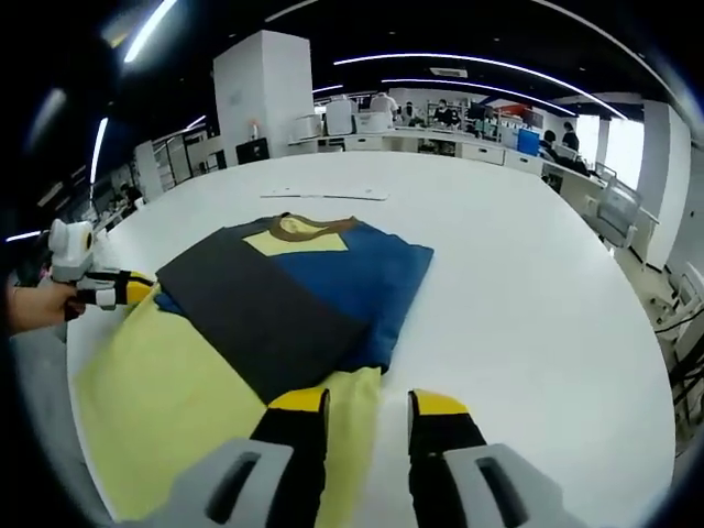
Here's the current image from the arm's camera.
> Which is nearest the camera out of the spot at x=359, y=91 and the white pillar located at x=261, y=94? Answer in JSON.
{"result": "white pillar located at x=261, y=94"}
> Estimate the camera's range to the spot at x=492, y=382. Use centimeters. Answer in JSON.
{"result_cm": 12.8}
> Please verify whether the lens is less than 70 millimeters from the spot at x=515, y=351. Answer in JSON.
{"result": false}
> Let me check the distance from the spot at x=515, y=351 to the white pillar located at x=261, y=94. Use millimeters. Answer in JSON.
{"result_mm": 2752}
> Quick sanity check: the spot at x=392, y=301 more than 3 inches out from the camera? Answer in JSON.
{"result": true}
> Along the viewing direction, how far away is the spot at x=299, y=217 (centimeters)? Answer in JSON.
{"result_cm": 33.6}
